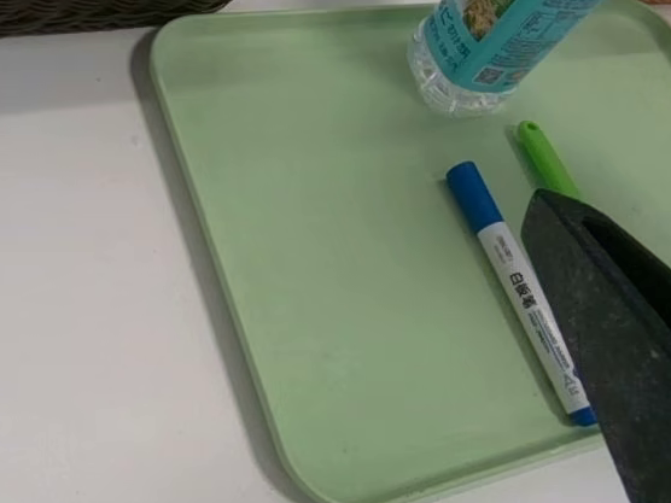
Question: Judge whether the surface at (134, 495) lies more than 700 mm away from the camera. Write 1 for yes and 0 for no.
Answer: 0

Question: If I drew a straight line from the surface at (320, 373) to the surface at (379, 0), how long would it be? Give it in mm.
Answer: 258

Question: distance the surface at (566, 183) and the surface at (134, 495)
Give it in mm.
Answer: 294

